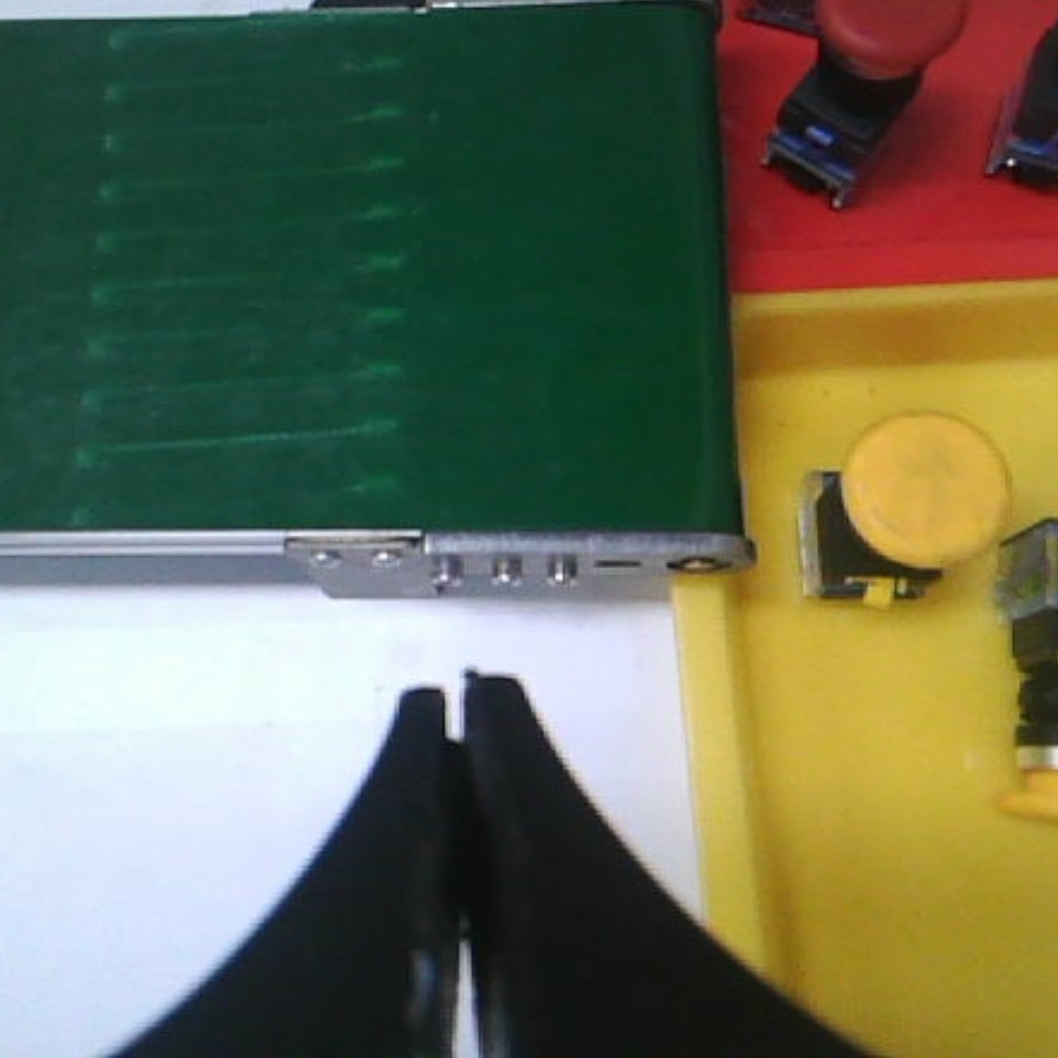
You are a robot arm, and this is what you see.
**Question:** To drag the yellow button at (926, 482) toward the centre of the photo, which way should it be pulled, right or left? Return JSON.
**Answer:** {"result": "left"}

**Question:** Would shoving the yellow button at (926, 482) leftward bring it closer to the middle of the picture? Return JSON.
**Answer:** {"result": "yes"}

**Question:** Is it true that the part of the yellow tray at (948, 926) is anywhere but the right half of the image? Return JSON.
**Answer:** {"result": "no"}

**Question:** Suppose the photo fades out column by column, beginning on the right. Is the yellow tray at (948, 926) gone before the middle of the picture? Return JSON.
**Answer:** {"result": "yes"}

